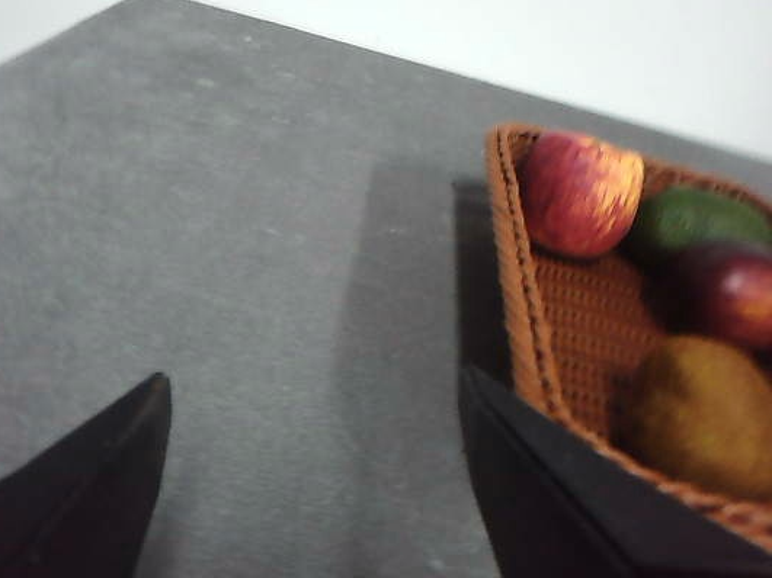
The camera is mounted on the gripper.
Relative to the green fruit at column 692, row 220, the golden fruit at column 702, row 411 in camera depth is closer.
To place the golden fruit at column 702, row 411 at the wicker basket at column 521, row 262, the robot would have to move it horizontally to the left in the image.
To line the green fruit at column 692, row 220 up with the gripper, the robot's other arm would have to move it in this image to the left.
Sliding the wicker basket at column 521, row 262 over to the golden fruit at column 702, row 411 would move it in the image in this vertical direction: down.
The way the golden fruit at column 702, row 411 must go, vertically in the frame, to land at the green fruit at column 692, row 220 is up.
